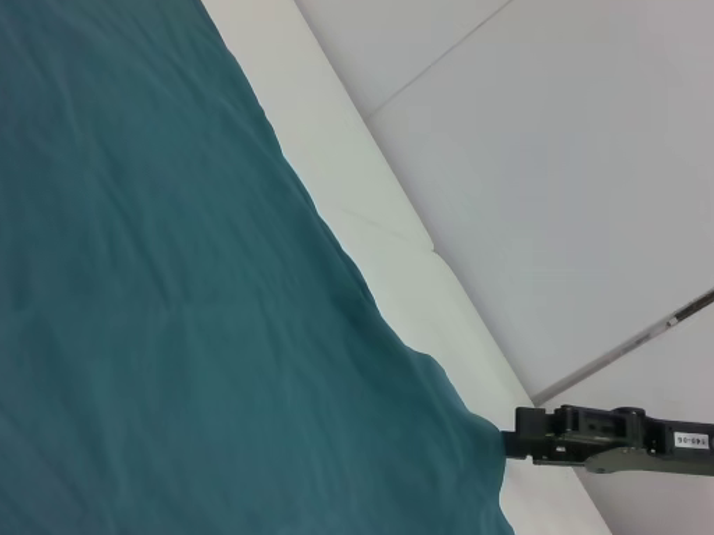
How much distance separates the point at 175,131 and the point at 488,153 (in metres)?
0.468

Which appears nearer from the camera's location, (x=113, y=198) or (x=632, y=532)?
(x=113, y=198)

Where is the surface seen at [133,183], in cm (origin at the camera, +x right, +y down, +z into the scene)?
(-11.4, -4.3, 43.4)

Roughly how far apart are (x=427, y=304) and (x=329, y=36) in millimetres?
417

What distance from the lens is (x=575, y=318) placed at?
85.5cm

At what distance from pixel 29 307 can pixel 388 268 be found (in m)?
0.436

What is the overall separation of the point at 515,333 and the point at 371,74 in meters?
0.343

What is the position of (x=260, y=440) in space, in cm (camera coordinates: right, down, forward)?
(-4.4, 8.0, 38.6)

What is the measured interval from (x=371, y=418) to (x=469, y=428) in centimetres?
11.3

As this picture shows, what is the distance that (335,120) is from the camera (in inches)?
34.41

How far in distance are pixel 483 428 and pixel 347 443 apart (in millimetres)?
170

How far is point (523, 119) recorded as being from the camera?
896 mm

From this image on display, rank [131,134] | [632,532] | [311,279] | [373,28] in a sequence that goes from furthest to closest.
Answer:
1. [373,28]
2. [632,532]
3. [311,279]
4. [131,134]

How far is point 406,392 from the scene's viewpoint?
1.764 ft

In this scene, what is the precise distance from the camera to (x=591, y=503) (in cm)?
80.6

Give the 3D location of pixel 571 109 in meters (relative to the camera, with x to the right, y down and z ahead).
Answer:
(0.215, -0.159, 0.873)

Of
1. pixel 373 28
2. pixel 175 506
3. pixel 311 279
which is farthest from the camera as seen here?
pixel 373 28

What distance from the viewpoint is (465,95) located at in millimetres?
930

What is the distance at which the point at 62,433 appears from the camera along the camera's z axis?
0.283 m

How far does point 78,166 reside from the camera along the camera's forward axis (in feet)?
1.311

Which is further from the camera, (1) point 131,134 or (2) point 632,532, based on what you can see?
(2) point 632,532

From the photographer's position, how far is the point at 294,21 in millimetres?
983

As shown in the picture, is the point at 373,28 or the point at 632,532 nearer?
the point at 632,532
